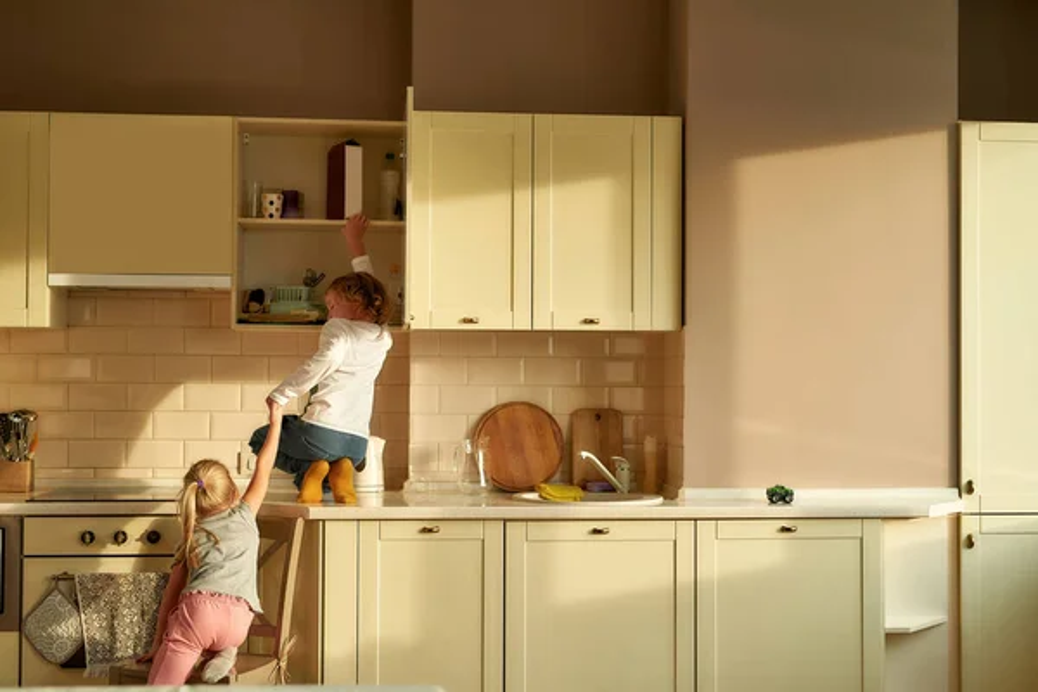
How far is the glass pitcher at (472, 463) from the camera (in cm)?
491.8
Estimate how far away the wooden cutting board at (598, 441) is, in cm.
523.0
